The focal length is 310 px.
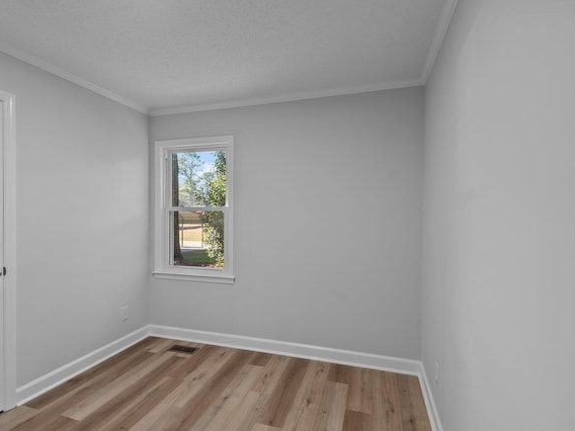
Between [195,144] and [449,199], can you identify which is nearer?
[449,199]

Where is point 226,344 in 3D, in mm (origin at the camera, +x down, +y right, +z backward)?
(1390, -662, -3366)

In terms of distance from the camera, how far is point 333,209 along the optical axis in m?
3.04

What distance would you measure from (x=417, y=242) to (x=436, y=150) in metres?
0.93

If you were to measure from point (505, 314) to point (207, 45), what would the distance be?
232 cm

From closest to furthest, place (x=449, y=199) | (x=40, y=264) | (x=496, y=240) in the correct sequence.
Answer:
(x=496, y=240), (x=449, y=199), (x=40, y=264)

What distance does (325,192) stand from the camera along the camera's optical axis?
10.1 feet

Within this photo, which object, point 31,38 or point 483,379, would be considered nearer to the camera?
point 483,379

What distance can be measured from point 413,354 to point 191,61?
3136mm

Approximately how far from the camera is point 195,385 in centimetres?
259

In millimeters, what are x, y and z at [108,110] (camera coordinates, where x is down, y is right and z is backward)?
(-1043, -1781, -3086)

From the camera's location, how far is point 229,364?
2.95 m

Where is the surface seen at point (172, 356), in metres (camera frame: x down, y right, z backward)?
(1.41, -1.15, -3.10)

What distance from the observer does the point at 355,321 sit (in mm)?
2990

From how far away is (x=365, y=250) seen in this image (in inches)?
117

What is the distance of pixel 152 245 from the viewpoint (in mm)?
3663

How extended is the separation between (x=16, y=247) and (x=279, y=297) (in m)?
2.22

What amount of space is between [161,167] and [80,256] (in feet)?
4.33

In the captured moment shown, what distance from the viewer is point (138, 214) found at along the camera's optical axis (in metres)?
3.50

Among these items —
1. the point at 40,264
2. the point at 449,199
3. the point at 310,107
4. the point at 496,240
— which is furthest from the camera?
the point at 310,107

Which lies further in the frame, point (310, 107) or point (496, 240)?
point (310, 107)

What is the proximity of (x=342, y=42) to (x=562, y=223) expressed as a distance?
6.35ft

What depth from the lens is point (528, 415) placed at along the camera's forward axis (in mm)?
863
